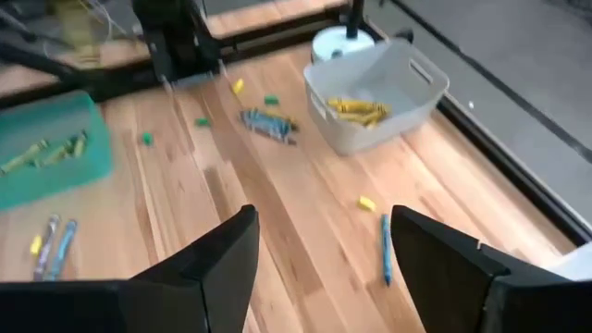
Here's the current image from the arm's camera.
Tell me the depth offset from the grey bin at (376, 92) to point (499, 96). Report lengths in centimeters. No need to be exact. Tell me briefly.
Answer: Roughly 121cm farther from the camera.
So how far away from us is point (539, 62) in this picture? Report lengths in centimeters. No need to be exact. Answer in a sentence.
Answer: It's 193cm away.
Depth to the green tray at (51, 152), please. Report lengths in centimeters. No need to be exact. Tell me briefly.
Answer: Roughly 47cm from the viewpoint.
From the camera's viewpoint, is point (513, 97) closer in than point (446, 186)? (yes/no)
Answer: no
